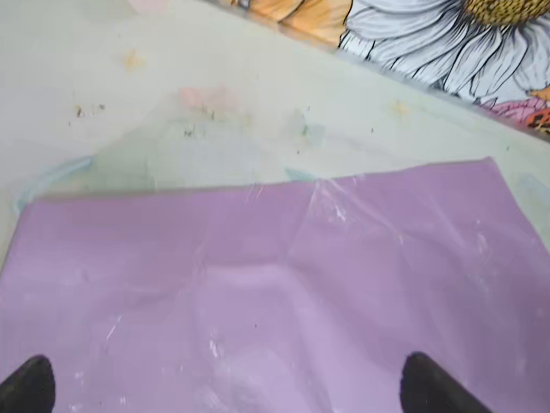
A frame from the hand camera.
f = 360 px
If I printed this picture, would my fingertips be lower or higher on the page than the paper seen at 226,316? lower
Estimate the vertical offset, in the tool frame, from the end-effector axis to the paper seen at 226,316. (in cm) down: 12.7 cm
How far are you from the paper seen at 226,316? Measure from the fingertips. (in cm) 18.7 cm
